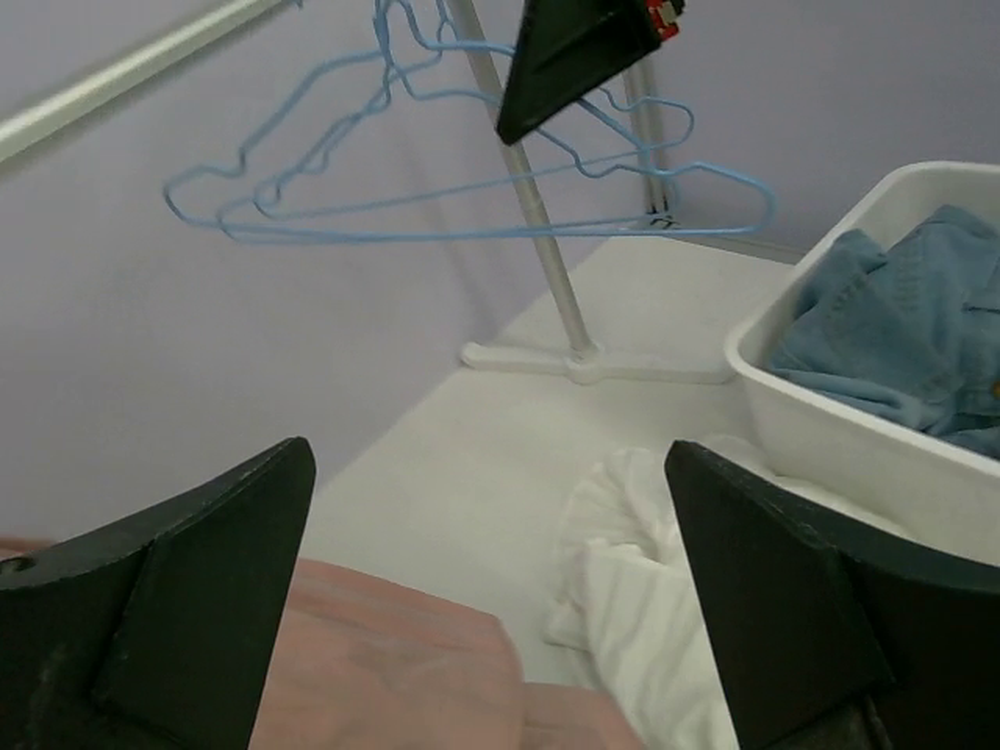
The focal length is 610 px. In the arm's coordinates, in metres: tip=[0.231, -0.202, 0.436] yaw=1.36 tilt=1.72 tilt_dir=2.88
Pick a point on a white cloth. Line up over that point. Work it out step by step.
White cloth: at (627, 608)
Going straight down, the gripper lands: below the picture
Offset right in the picture ~ -0.006 m
Offset up in the picture ~ 0.153 m
Picture right, in the arm's axes = (cos(yaw), sin(yaw)) = (cos(1.36), sin(1.36)) = (0.209, 0.978)
Picture up, in the arm's axes = (-sin(yaw), cos(yaw)) = (-0.978, 0.209)
Move = offset right * picture right + offset up * picture up = -0.006 * (0.209, 0.978) + 0.153 * (-0.978, 0.209) = (-0.151, 0.026) m
New position = tip + move = (0.231, -0.202) + (-0.151, 0.026) = (0.080, -0.176) m
Length of the move = sqrt((-0.151)**2 + 0.026**2) = 0.153 m
Already lined up (within 0.02 m)? 0.153 >= 0.02, so no
